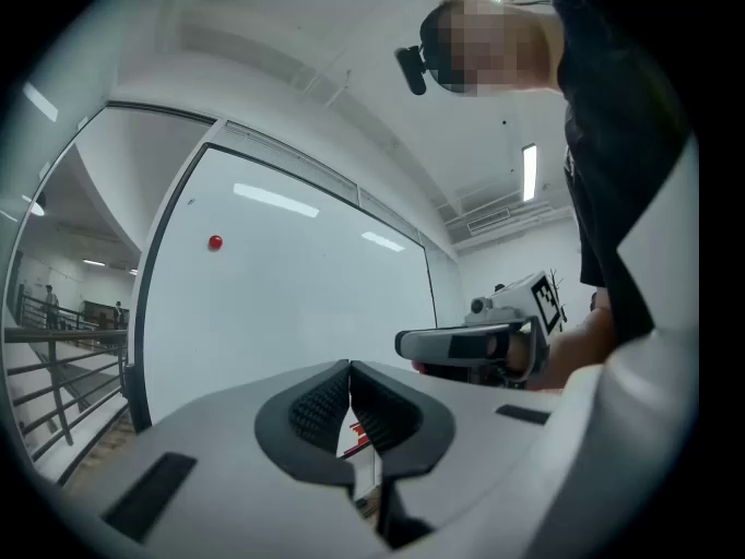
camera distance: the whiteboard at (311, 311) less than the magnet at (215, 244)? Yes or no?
no

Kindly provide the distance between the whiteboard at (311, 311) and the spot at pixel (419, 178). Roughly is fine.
300 cm

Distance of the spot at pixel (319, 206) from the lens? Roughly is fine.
The camera is 54 cm from the spot at pixel (319, 206).

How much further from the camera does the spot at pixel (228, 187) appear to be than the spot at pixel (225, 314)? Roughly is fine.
by 5 cm

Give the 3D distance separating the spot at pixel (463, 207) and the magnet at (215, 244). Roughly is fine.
Straight line: 405 cm.

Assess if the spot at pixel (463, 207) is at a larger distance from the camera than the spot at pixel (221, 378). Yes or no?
yes

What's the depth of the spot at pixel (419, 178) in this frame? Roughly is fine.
Maybe 244 cm.

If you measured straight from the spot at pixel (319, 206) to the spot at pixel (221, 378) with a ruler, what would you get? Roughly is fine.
I get 56 cm.

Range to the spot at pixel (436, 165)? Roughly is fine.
213 cm, roughly.

